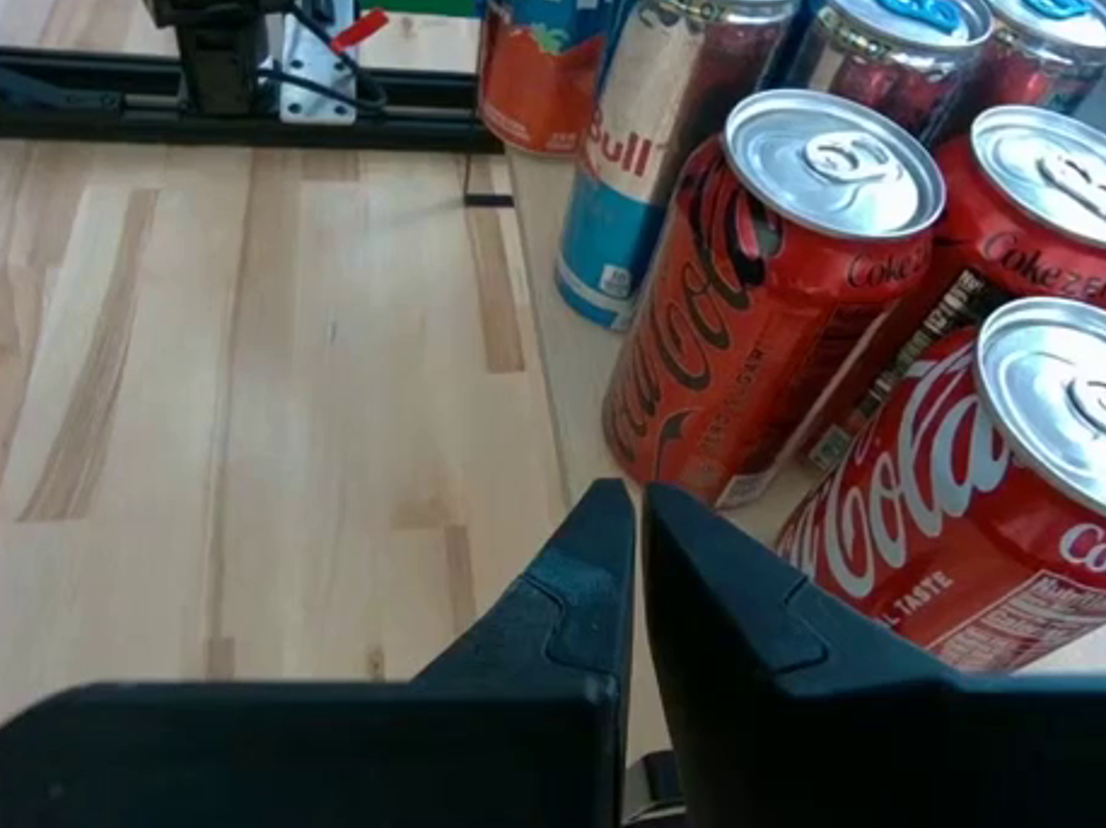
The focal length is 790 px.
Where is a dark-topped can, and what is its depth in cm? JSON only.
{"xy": [897, 35], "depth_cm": 20.6}
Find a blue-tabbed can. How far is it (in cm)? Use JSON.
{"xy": [703, 8], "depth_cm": 20.3}
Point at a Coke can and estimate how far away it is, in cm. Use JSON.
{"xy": [1025, 500], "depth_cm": 14.2}
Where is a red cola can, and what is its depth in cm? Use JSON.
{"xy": [1056, 223], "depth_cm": 18.5}
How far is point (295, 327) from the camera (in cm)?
45.7
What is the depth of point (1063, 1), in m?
0.237
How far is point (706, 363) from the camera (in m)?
0.202
